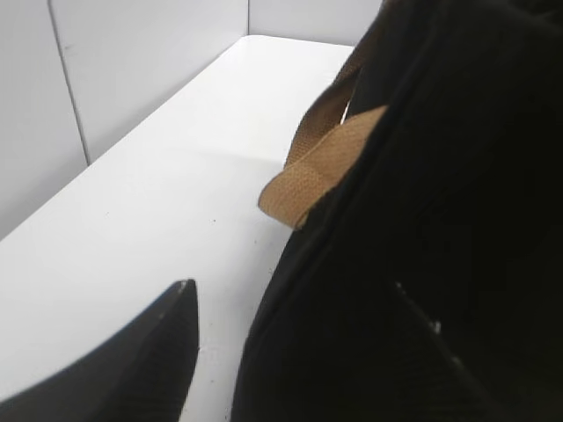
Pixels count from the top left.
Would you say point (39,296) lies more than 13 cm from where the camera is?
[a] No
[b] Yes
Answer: b
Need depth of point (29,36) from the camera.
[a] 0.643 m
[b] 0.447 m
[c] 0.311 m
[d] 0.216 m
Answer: c
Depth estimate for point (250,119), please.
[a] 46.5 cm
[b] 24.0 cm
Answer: a
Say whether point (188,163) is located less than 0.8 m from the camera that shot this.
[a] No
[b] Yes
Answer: b
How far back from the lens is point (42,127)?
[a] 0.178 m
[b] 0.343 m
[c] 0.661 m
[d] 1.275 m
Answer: b
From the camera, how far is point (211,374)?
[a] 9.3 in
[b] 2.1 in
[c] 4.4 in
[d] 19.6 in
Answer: a
